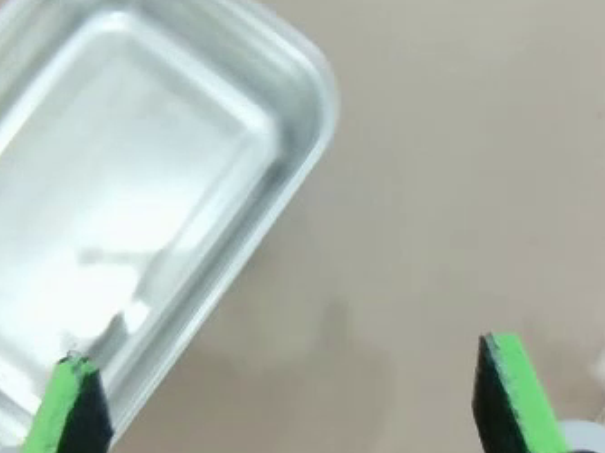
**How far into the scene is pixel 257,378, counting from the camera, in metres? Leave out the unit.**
0.280

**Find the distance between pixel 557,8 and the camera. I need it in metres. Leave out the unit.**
0.341

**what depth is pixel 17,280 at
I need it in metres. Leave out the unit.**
0.266

